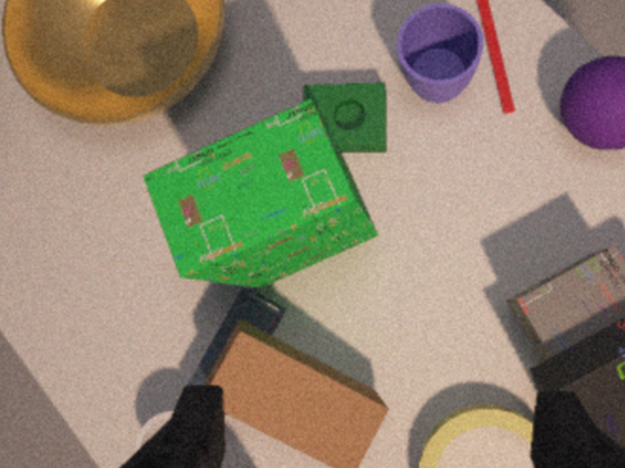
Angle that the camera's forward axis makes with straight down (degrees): 12
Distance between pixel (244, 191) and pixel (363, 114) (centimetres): 18.9
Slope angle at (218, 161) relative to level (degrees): 0
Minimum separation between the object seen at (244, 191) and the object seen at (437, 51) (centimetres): 7.2
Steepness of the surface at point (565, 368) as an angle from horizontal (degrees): 44
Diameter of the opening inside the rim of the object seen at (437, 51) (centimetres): 5.3
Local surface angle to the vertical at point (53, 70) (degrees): 40
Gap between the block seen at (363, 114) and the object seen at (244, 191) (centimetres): 1.1
